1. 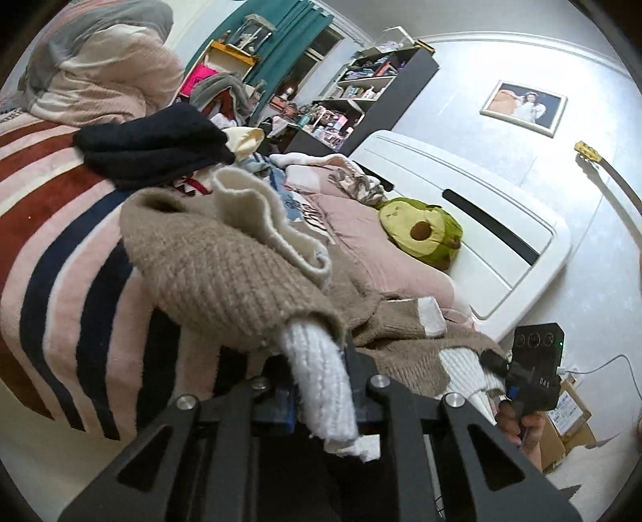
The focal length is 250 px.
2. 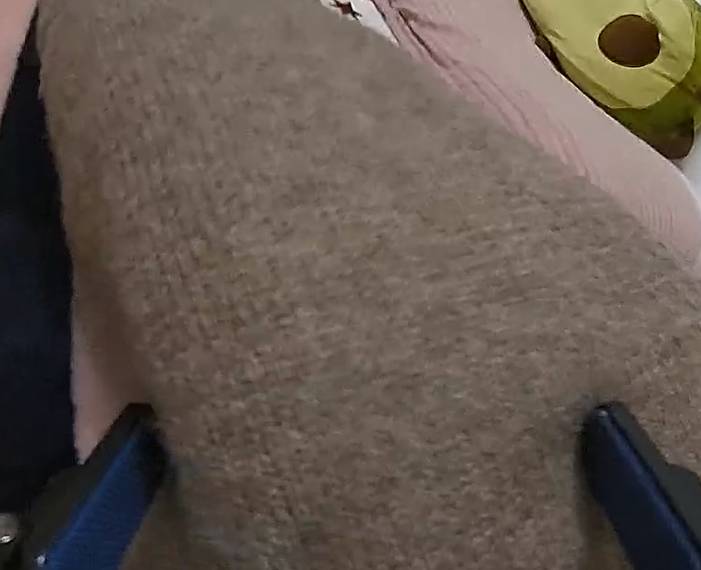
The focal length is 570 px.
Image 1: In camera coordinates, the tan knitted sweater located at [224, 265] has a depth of 8.4 cm.
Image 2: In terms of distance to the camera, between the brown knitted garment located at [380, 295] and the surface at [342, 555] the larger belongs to the brown knitted garment located at [380, 295].
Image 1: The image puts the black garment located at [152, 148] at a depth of 31.3 cm.
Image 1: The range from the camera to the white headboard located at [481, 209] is 81.0 cm.
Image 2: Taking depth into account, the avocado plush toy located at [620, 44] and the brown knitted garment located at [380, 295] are 67.6 cm apart.
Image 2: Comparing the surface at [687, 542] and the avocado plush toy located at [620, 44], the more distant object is the avocado plush toy located at [620, 44].
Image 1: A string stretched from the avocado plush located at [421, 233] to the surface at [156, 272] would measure 85.6 cm.
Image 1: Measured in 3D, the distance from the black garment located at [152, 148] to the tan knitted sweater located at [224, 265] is 40.1 cm.
